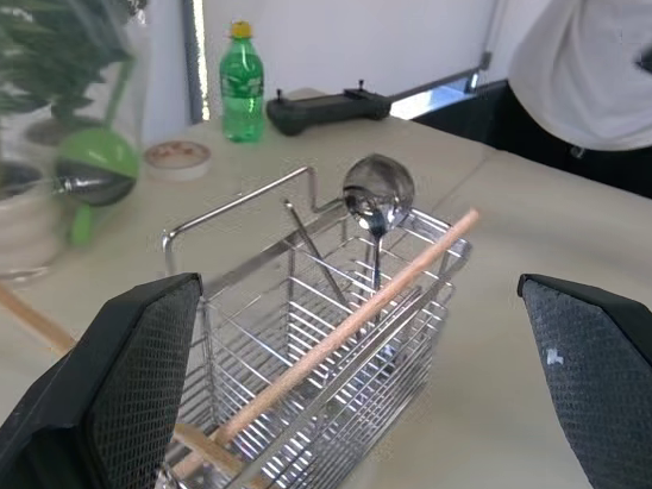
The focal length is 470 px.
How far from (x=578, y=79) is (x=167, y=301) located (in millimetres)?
808

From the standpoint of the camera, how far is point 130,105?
1.484ft

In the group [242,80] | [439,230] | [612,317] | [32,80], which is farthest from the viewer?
[242,80]

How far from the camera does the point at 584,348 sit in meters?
0.080

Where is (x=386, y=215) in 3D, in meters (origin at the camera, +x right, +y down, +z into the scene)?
(0.037, -0.018, 0.293)

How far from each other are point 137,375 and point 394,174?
23.1 cm

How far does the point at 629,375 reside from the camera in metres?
0.069

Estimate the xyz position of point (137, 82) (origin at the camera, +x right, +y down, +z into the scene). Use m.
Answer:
(-0.181, -0.156, 0.448)

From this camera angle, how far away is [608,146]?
71.8 cm

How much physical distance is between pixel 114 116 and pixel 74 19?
8.8cm

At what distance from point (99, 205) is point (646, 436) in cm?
47.0

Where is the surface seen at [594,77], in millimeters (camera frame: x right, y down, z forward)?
(403, -251, 709)

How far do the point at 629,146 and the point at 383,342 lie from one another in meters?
0.685

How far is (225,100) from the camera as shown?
2.243 ft

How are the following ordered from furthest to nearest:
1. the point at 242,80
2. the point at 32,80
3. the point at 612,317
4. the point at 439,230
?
1. the point at 242,80
2. the point at 32,80
3. the point at 439,230
4. the point at 612,317

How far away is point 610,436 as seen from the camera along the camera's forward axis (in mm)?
74

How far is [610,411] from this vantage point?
0.074m

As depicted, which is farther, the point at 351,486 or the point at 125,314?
the point at 351,486

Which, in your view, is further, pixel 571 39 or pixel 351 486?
pixel 571 39

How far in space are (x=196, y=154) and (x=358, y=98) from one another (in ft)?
1.041

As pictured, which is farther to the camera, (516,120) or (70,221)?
(516,120)

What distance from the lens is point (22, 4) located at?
35.8 centimetres

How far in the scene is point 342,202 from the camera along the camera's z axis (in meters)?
0.296
